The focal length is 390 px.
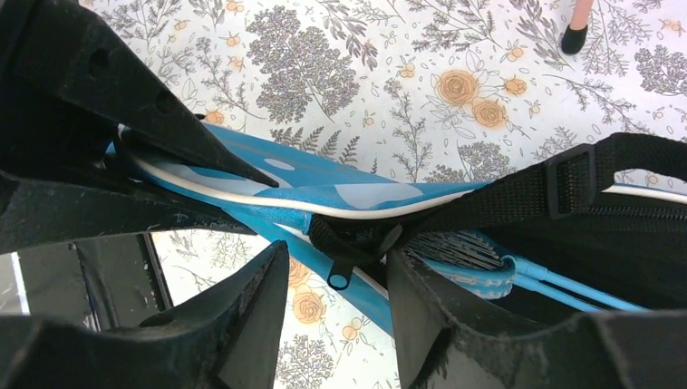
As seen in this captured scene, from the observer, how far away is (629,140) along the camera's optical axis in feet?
0.454

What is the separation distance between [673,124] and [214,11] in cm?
48.0

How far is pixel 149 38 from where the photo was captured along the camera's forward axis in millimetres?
442

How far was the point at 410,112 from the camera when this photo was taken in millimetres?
388

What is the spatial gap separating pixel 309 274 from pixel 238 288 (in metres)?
0.266

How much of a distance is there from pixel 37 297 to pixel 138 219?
333 millimetres

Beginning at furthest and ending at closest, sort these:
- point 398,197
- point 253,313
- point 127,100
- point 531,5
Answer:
1. point 531,5
2. point 398,197
3. point 127,100
4. point 253,313

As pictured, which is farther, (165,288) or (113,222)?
(165,288)

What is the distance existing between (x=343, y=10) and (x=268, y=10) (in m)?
0.084

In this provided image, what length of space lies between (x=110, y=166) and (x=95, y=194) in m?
0.033

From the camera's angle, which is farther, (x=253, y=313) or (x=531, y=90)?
(x=531, y=90)

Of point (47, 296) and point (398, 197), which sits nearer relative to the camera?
point (398, 197)

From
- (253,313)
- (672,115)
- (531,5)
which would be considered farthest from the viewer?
(531,5)

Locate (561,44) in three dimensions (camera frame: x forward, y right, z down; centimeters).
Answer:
(38.7, 21.4, -14.7)

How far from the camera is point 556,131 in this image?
1.210 ft

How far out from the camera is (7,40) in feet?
0.286

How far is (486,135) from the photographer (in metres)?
0.374

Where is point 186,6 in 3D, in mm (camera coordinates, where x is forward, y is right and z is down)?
(450, -182, -216)

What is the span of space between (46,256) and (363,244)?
0.389 meters

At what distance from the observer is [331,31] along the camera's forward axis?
0.422 meters

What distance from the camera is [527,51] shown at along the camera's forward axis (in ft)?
1.292

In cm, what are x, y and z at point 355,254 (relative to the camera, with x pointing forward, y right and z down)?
(13.5, 0.4, 2.1)

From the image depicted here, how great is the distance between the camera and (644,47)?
1.257 ft
